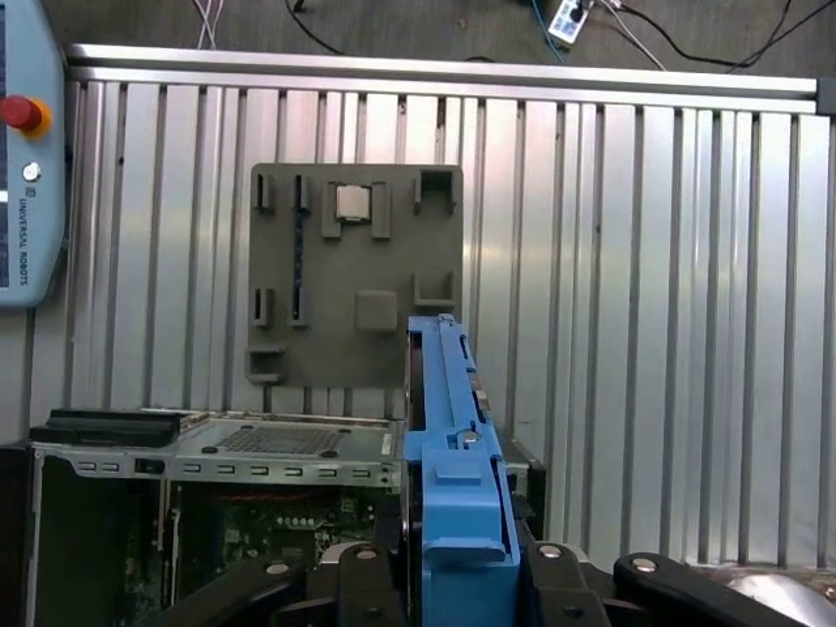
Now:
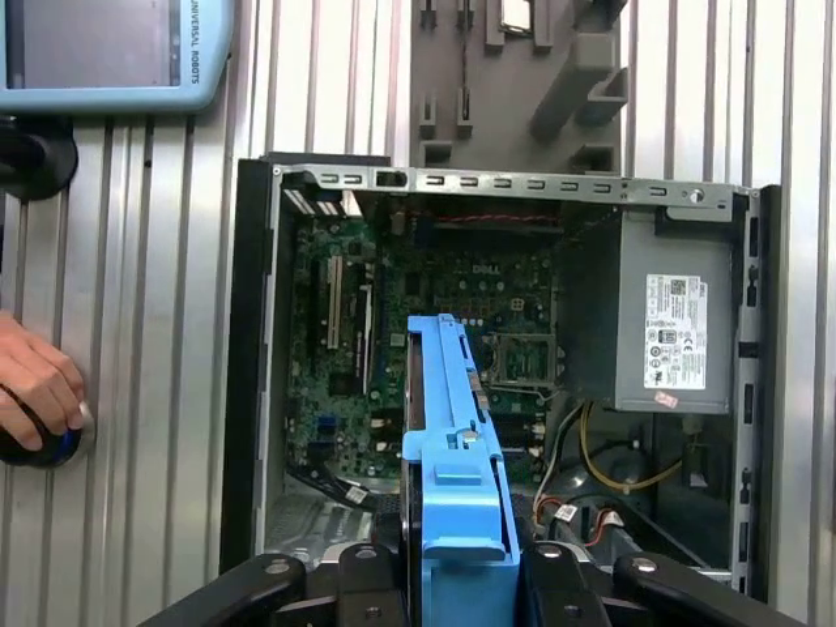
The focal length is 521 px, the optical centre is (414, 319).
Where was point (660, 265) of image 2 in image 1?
hidden
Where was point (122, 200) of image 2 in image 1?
out of view
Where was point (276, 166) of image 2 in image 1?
[38, 448]
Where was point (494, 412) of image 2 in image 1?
hidden
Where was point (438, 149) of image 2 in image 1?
[266, 353]
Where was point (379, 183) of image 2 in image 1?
[138, 470]
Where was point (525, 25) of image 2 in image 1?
[363, 213]
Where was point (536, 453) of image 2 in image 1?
out of view
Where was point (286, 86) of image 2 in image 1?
[127, 274]
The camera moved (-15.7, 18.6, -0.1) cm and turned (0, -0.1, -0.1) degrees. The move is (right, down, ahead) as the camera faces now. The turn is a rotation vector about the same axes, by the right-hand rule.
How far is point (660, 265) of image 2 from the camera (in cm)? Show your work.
Same point in image 1: hidden, so can't triangulate
Depth ~ 35.2 cm
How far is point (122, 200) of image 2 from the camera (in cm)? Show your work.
Same point in image 1: out of view, so can't triangulate
Depth ~ 50.9 cm
